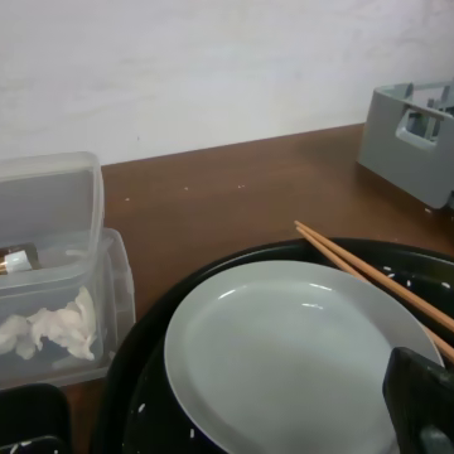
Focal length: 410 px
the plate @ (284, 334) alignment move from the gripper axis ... Right: 76 mm / down: 144 mm.
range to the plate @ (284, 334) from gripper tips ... 243 mm.
